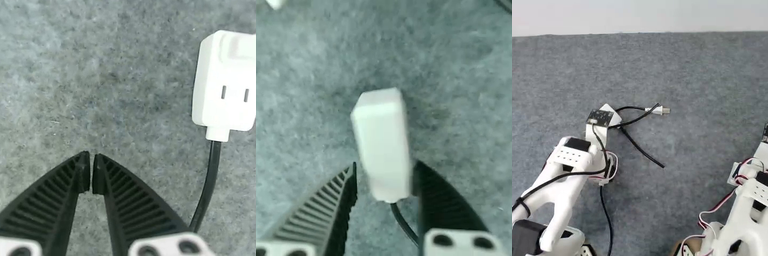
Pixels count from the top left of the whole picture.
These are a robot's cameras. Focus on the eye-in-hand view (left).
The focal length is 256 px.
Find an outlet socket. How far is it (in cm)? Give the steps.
Location: (228, 91)
Edge pixels: (233, 129), (245, 33)
Apparent size = √((245 − 233)² + (129 − 33)²) = 97 px
Actual size ≈ 4.8 cm
Depth = focal length × actual size / apparent size = 256 × 4.8 / 97 = 12.7 cm
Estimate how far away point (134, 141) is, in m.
0.150
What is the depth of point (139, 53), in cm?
14.8
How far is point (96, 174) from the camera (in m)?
0.123
